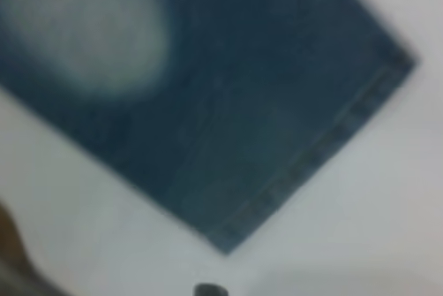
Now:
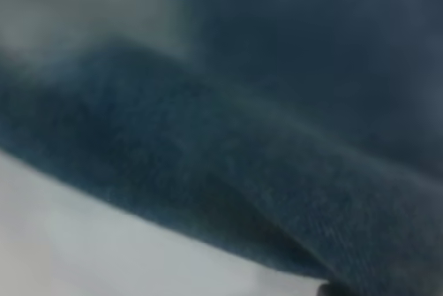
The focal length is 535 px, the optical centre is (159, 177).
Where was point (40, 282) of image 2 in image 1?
[94, 180]
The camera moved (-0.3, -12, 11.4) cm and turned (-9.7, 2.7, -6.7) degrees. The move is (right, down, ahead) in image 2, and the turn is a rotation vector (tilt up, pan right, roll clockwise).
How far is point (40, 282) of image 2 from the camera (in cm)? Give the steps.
Match in image 1: (94, 180)
Lens distortion: small
Without the rotation = (94, 180) rotated by (9.7, -2.7, 6.7) degrees = (73, 79)
Shift in y = 79 - 282 = -203 px
Pixels from centre = 79 - 177 = -98 px
Depth = (focal length · move down - pixels from centre · move ahead) / shift = (535 · (-12) - (-98) · 11.4) / (-203) = (-6420 - (-1117.2)) / (-203) = -5302.8 / (-203) = 26.1 cm
